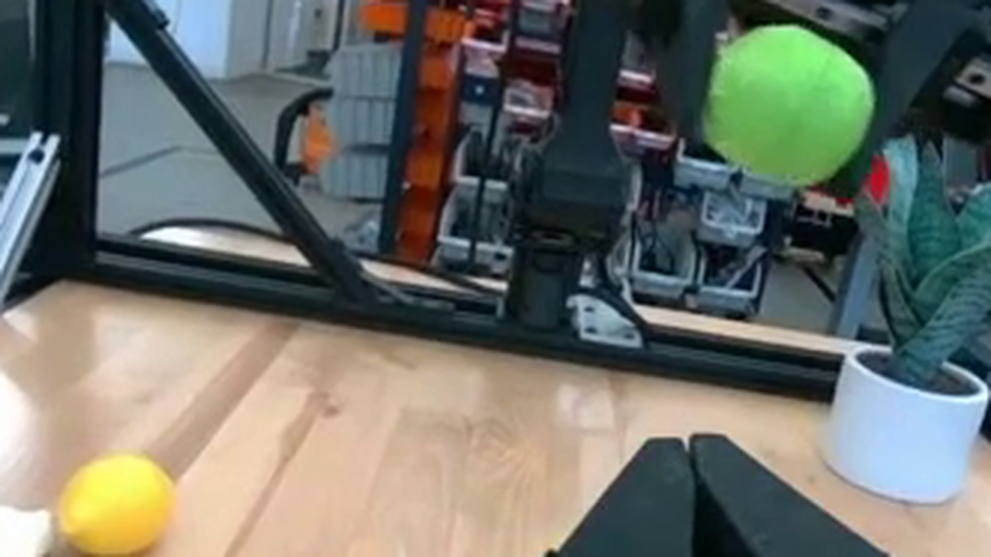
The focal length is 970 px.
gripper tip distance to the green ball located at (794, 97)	19.6 cm
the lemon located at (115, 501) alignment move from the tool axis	left 19.7 cm, down 14.9 cm
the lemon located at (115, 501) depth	37.8 cm
